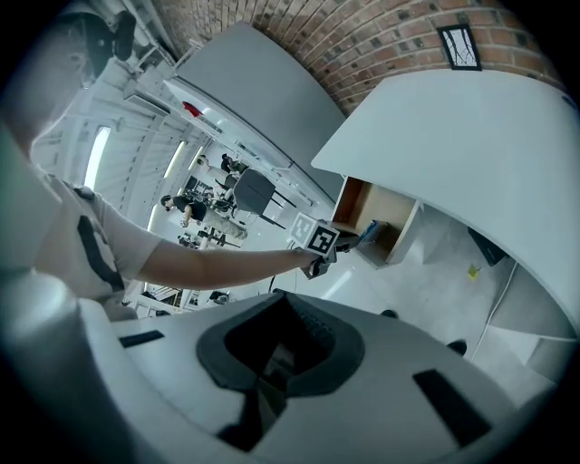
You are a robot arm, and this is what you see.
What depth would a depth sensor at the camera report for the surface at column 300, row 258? 33.4 centimetres.
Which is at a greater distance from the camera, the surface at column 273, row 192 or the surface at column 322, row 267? The surface at column 273, row 192.
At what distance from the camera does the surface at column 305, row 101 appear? 63.5 centimetres.
